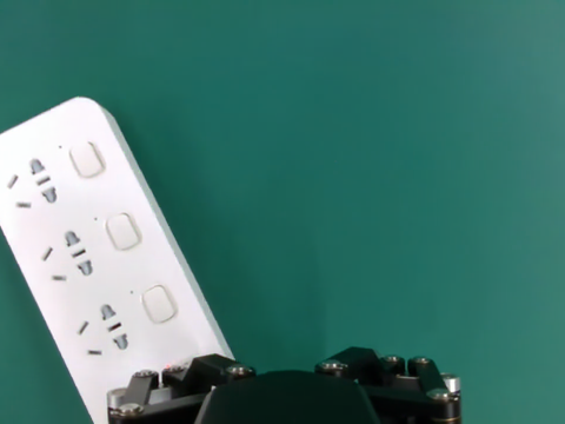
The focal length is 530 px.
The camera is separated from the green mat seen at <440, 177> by twenty-five centimetres.
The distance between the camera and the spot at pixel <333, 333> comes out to twenty-five centimetres.
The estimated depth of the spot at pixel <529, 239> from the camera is twenty-five centimetres.
